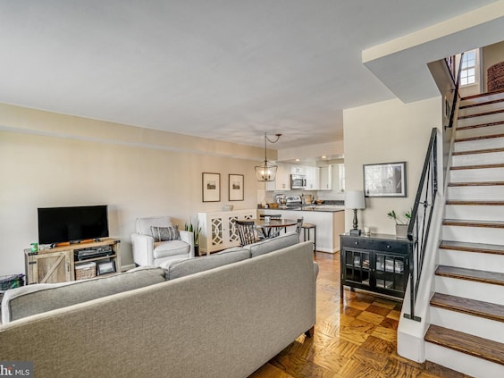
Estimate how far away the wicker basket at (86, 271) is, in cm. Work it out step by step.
Edge pixels: (74, 271), (96, 271)
True size ≈ 31.0 cm
Size in the image = 96 − 74 = 22 px
Focal length ≈ 260 px
Depth = focal length × true size ÷ size in the image = 260 × 31.0 ÷ 22 = 366.4 cm
